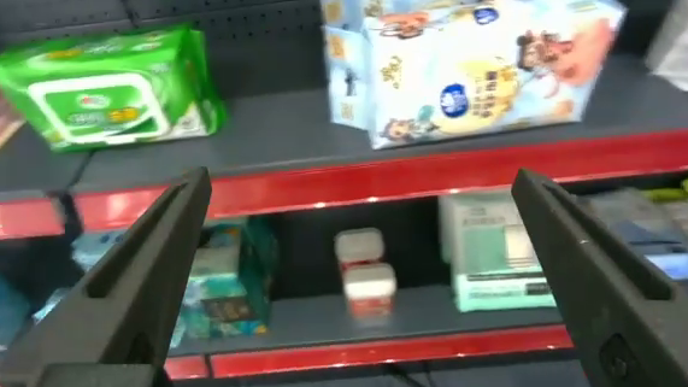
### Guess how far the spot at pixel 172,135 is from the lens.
0.415 metres

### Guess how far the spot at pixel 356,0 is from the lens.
0.417 metres

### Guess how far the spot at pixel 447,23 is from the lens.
0.325 metres

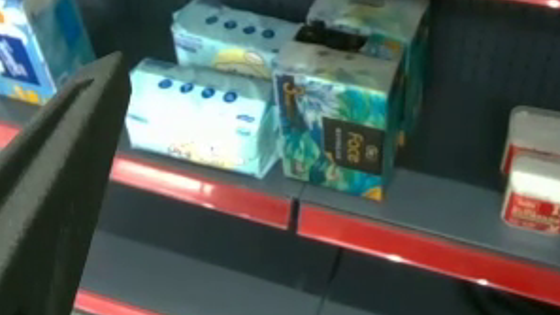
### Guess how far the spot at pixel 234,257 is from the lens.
1.110 metres

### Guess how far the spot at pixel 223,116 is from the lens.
0.760 metres

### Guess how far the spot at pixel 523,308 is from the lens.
1.029 metres

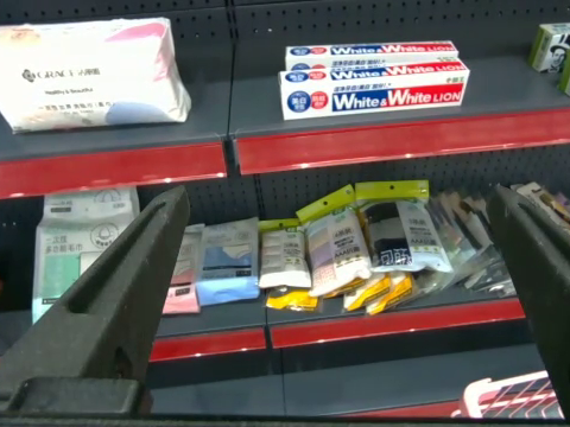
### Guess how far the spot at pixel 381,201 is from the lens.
0.822 metres

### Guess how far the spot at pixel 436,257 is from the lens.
0.685 metres

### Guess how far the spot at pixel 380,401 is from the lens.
0.988 metres

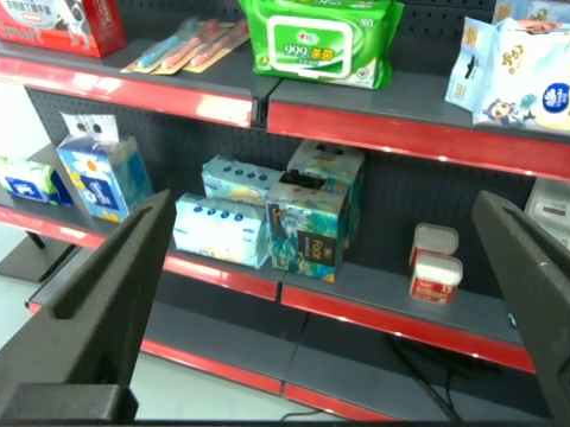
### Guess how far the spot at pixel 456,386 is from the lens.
0.947 metres

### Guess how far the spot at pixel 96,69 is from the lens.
0.587 metres

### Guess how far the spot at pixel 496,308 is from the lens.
0.716 metres

